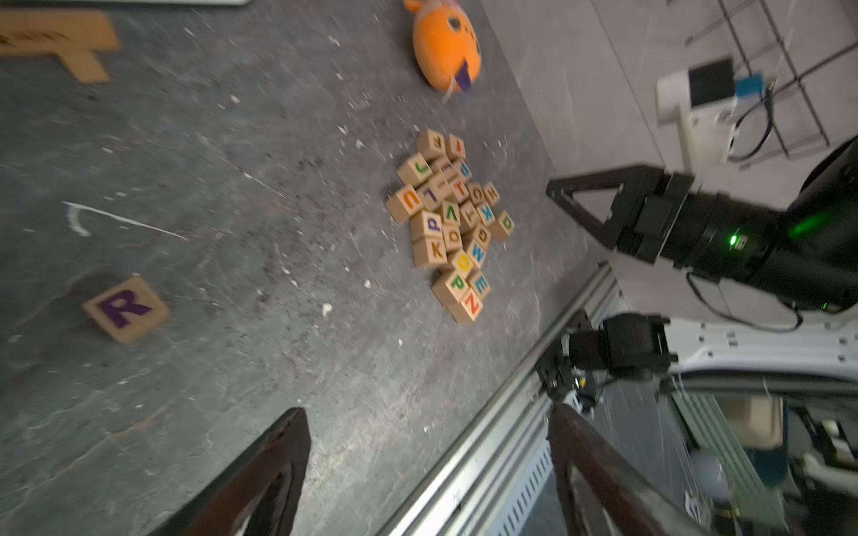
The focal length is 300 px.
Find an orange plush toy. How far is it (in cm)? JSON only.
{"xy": [445, 39], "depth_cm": 42.1}
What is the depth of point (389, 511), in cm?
28.4
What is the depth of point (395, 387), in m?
0.320
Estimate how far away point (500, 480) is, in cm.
36.5
